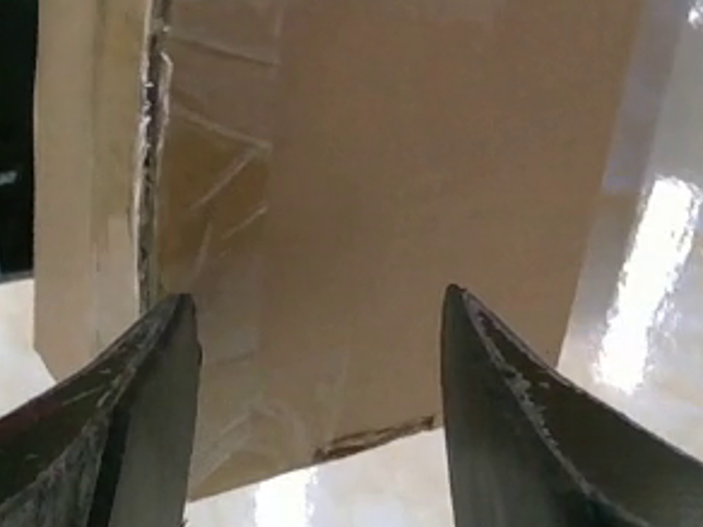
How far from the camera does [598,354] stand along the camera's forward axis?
242 millimetres

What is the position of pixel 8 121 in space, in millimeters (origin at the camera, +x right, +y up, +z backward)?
(-72, 30, -194)

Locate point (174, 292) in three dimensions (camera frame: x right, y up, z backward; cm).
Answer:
(-2.7, -0.4, -14.5)

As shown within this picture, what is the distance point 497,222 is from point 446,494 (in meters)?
0.113

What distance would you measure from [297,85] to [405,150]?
29 millimetres

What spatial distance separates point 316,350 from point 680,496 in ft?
0.343

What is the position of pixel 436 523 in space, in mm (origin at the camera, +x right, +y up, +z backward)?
(25, -76, -285)

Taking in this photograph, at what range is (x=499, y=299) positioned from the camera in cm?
20.5

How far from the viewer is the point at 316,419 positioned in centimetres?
18.3

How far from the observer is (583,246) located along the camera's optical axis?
22.1 centimetres

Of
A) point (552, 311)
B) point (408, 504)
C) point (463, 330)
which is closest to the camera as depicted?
point (463, 330)

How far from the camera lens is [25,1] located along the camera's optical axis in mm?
187

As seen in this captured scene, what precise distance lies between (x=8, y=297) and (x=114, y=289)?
0.696ft

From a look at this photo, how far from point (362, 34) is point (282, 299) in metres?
0.048

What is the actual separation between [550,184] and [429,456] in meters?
0.107

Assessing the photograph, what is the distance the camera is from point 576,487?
0.079 m

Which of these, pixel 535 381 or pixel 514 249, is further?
pixel 514 249

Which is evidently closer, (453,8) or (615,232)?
(453,8)

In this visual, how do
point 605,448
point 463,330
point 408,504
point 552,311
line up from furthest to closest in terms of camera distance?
point 408,504, point 552,311, point 463,330, point 605,448

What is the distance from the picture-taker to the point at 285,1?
144mm

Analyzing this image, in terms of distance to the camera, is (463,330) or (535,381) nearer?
(535,381)

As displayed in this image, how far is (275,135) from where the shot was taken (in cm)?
15.3

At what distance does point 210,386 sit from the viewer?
0.538 feet
